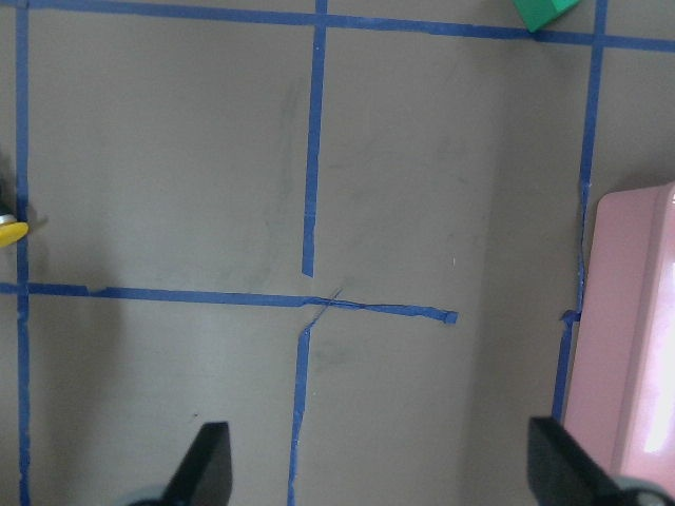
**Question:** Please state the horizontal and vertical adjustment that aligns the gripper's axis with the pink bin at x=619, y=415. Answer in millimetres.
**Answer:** right by 197 millimeters / down by 85 millimeters

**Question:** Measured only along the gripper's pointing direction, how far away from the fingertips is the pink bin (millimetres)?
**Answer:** 201 millimeters

